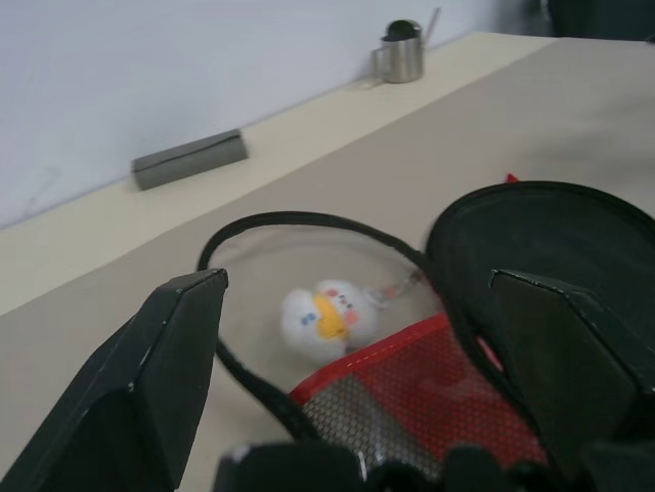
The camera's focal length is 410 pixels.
Query: In terms of distance to the camera, which is greater: the spot at pixel (431, 297) or the spot at pixel (528, 190)? Use a full sentence.
Result: For the spot at pixel (431, 297) versus the spot at pixel (528, 190), the deeper object is the spot at pixel (528, 190).
Query: Seen from the camera, which is farther off, the spot at pixel (611, 370) or the spot at pixel (213, 313)? Use a full sentence.
Result: In this photo, of the spot at pixel (611, 370) and the spot at pixel (213, 313), the more distant one is the spot at pixel (213, 313).
Query: Nearer to camera: the spot at pixel (117, 370), or the spot at pixel (383, 35)? Use a full sentence.
Result: When the spot at pixel (117, 370) and the spot at pixel (383, 35) are compared by distance to the camera, the closer is the spot at pixel (117, 370).
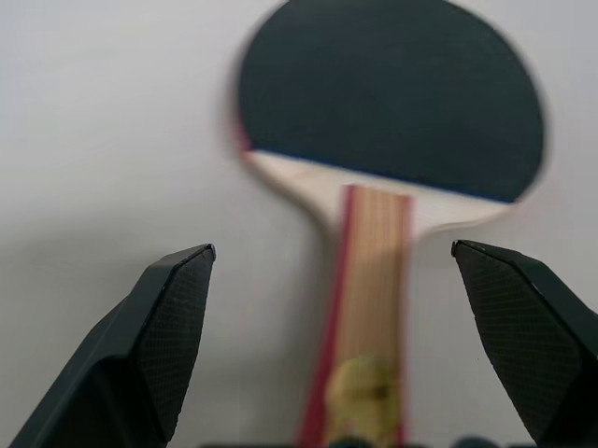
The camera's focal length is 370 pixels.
Query: In terms of distance to the camera, which is greater: the spot at pixel (377, 386) or the spot at pixel (348, 214)? Use a full sentence.
Result: For the spot at pixel (377, 386) versus the spot at pixel (348, 214), the deeper object is the spot at pixel (348, 214).
Query: Seen from the camera, which is farther off, the spot at pixel (340, 315) or the spot at pixel (516, 328)? Use a full sentence.
Result: In this photo, of the spot at pixel (340, 315) and the spot at pixel (516, 328), the more distant one is the spot at pixel (340, 315).
Query: Nearer to camera: the spot at pixel (571, 306), or the spot at pixel (333, 175)? Use a full sentence.
Result: When the spot at pixel (571, 306) and the spot at pixel (333, 175) are compared by distance to the camera, the closer is the spot at pixel (571, 306).
